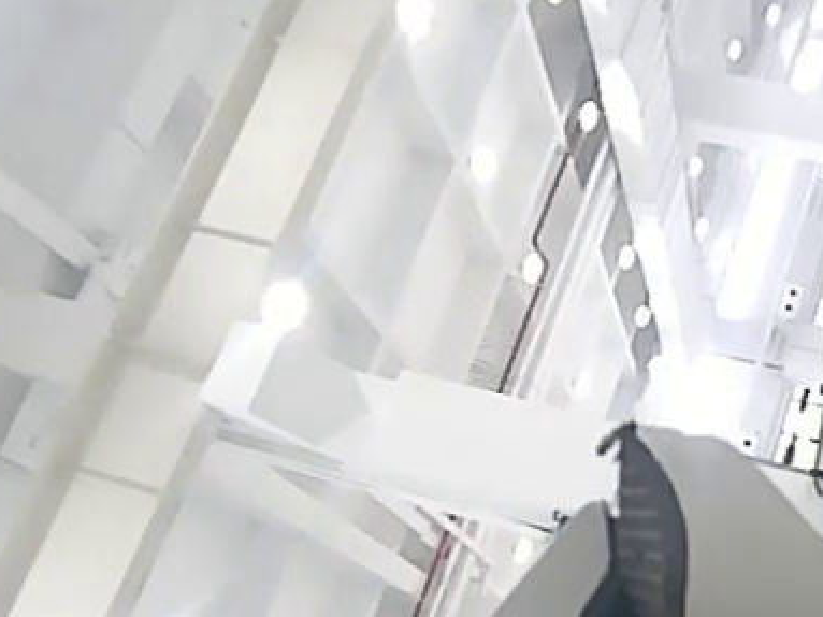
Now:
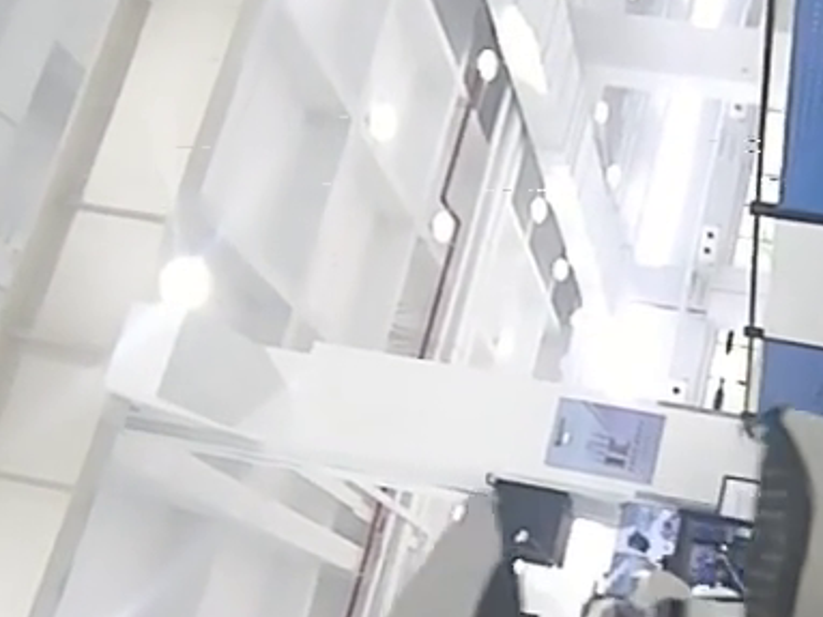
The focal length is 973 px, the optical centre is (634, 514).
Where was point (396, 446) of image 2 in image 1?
[469, 475]
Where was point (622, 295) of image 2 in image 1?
[700, 345]
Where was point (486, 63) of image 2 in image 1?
[587, 114]
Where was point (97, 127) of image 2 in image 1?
[218, 155]
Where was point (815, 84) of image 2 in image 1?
out of view
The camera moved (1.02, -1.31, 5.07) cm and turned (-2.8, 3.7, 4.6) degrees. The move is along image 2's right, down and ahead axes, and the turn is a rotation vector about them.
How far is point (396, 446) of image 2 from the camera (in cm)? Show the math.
In image 1: (469, 475)
Lens distortion: small
Without the rotation = (469, 475) rotated by (2.8, -3.7, -4.6) degrees = (398, 443)
Disparity in y = 443 − 446 = -3 px, too small to triangulate
Depth ≈ 585.4 cm
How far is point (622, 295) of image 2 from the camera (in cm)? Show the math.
In image 1: (700, 345)
Lens distortion: small
Without the rotation = (700, 345) rotated by (2.8, -3.7, -4.6) degrees = (622, 294)
Disparity in y = 294 − 295 = -1 px, too small to triangulate
Depth ≈ 821.9 cm
